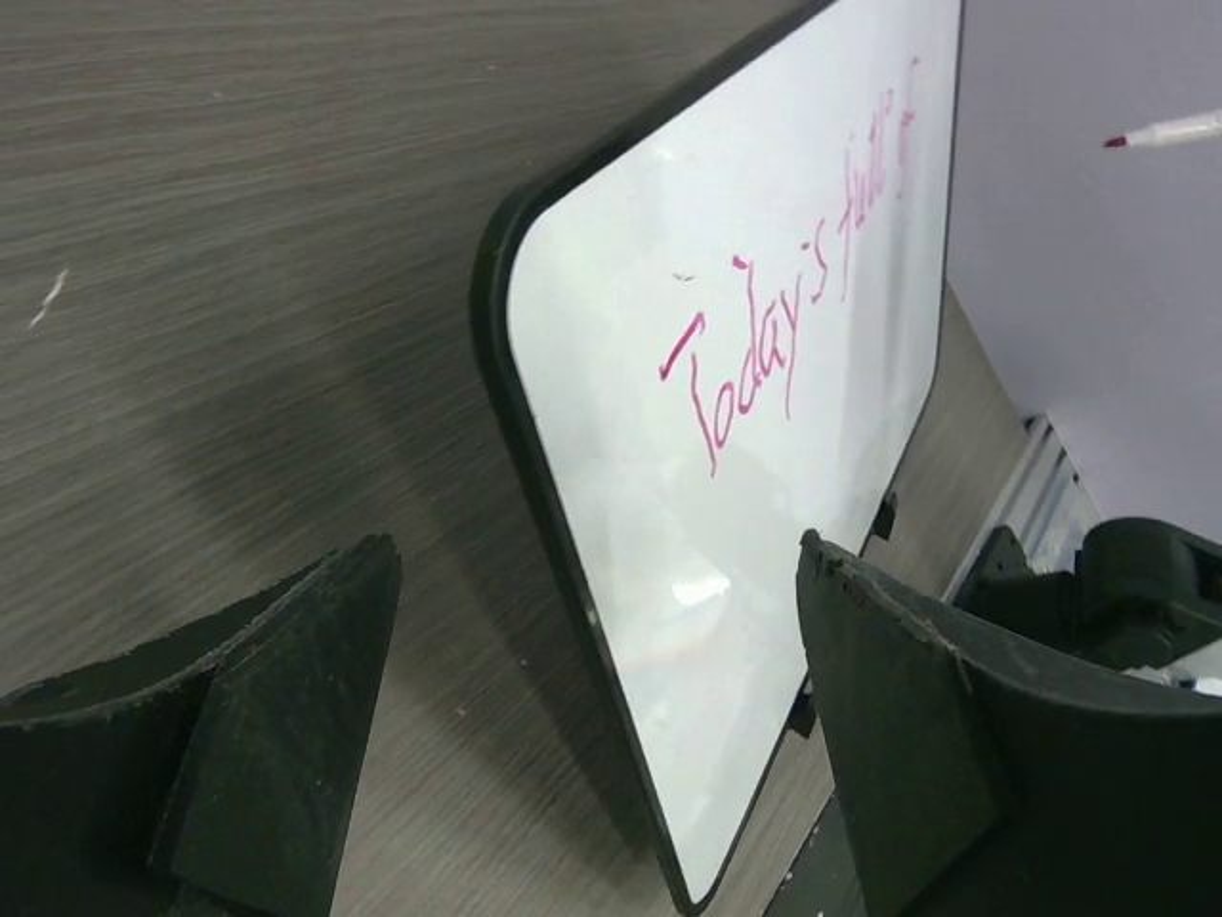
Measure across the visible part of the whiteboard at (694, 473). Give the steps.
True span ≈ 26.5 cm
Endpoints: (667, 870), (723, 58)
Apparent span = √((723 - 667)² + (870 - 58)²) = 814 px
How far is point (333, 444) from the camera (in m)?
0.288
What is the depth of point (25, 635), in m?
0.215
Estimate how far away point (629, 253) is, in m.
0.174
